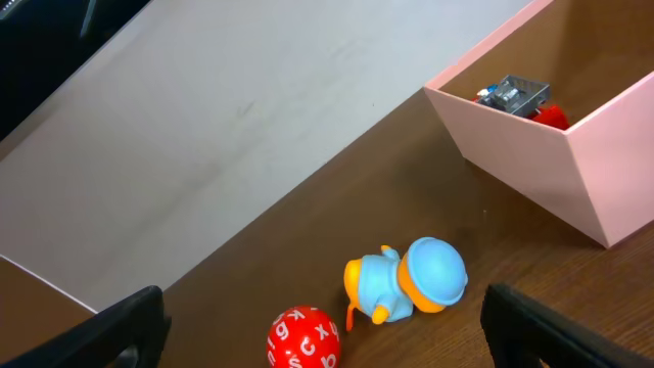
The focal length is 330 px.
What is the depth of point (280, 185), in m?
0.643
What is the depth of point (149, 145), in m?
0.574
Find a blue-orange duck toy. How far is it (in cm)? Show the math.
Location: (391, 282)
Edge pixels: (347, 292), (464, 267)
Span in pixels = sqrt((464 - 347)^2 + (292 - 267)^2) = 120 px
Actual span: about 10.1 cm
Distance from the camera = focal length * actual span / span in pixels = 330 * 10.1 / 120 = 27.8 cm
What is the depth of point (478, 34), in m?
0.589
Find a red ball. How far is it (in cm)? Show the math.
Location: (302, 346)
Edge pixels: (268, 337), (338, 337)
Span in pixels = 338 - 268 = 70 px
Actual span: about 5.9 cm
Distance from the camera = focal length * actual span / span in pixels = 330 * 5.9 / 70 = 27.8 cm
